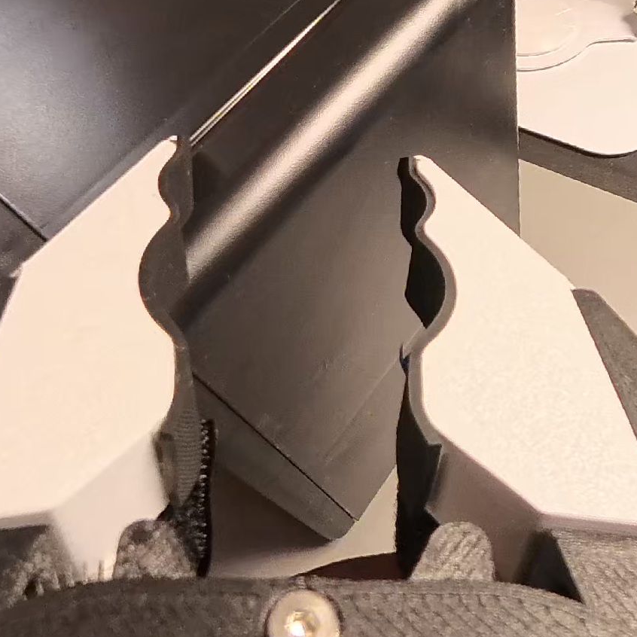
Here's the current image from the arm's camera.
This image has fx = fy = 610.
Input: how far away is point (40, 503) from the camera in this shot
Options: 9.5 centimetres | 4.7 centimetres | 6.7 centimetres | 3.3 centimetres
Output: 6.7 centimetres
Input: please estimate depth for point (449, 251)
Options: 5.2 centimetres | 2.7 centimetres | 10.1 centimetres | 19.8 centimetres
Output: 10.1 centimetres
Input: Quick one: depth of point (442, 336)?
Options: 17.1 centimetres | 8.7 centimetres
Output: 8.7 centimetres
